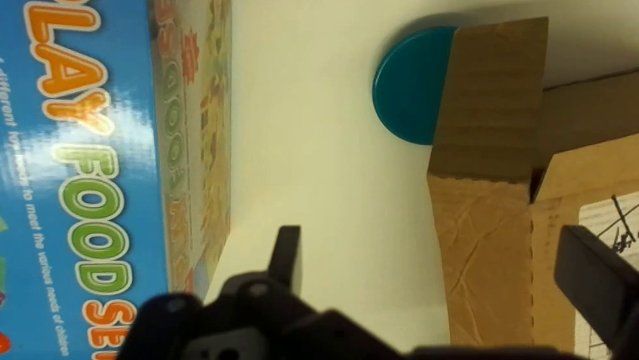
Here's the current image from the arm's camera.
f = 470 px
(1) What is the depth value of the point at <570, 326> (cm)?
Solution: 34.2 centimeters
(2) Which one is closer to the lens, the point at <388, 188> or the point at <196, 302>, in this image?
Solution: the point at <196, 302>
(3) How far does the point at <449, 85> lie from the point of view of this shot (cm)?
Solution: 31.0 centimeters
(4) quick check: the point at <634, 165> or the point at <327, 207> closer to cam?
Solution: the point at <634, 165>
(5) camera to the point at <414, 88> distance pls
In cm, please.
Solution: 37.7 centimeters
